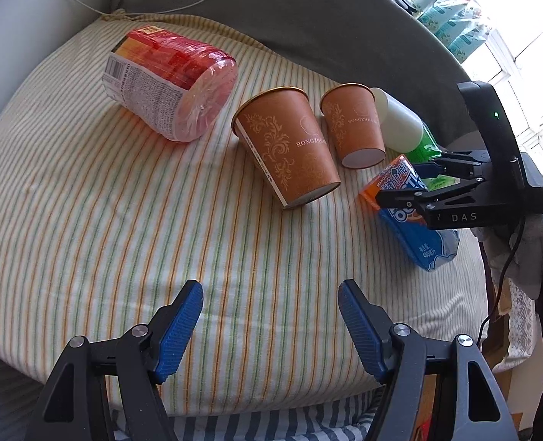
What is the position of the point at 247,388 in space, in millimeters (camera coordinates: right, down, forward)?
(-17, 118, 135)

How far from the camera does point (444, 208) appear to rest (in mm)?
141

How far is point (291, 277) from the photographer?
0.180 m

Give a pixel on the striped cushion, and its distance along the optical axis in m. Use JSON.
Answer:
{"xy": [83, 212], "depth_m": 0.132}

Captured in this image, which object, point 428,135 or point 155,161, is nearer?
point 155,161

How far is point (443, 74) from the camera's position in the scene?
0.318 m

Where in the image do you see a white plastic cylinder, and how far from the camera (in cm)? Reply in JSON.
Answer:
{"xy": [397, 119], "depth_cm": 25.8}

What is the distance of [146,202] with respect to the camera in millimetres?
156

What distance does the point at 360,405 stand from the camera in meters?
0.233

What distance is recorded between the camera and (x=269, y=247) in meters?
0.182

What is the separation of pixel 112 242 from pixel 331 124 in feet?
0.797

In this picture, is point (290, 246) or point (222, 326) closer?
point (222, 326)

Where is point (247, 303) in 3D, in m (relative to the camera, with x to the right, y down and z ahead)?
(-0.017, 0.058, 0.158)

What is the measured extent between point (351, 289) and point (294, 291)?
0.262 feet

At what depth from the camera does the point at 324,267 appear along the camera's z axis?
0.195 meters

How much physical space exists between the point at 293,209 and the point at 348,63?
34.5 cm

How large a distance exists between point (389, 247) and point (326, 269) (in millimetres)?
95

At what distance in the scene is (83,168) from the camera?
0.141 metres

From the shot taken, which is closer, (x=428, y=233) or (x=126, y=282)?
(x=126, y=282)
